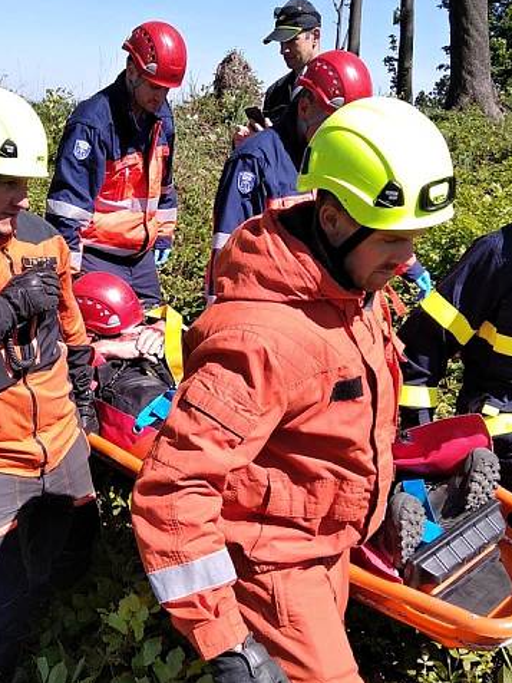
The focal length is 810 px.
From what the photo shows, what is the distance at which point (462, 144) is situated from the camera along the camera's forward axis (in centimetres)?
1108

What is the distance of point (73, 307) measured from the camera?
3396mm

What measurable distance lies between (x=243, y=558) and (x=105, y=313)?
2.21m

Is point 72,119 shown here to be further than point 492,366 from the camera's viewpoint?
Yes

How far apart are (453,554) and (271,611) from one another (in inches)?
37.0

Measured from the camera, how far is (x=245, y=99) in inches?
601

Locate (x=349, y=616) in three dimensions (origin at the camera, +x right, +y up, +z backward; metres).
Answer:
(0.41, -1.21, -3.62)

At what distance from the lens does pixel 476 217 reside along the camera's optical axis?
6702mm

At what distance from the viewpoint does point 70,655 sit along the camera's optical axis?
327 cm

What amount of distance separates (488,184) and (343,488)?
735 cm

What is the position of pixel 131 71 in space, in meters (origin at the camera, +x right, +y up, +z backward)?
(-0.66, 1.43, -4.28)

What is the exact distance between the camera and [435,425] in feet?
10.5

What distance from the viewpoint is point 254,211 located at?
13.9 feet

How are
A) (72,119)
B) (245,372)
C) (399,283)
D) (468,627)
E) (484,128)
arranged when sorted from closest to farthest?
1. (245,372)
2. (468,627)
3. (72,119)
4. (399,283)
5. (484,128)

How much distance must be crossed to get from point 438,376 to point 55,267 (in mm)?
1626

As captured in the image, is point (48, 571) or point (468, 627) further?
point (48, 571)

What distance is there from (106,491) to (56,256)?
1.56 m

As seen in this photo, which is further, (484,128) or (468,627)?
(484,128)

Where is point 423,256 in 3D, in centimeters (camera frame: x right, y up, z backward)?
(131, 67, -655)

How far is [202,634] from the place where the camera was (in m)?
1.97

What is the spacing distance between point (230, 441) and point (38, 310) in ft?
3.92

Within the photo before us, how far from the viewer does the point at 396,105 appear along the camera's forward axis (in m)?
2.19

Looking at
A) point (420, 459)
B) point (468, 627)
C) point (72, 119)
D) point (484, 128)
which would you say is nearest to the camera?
point (468, 627)
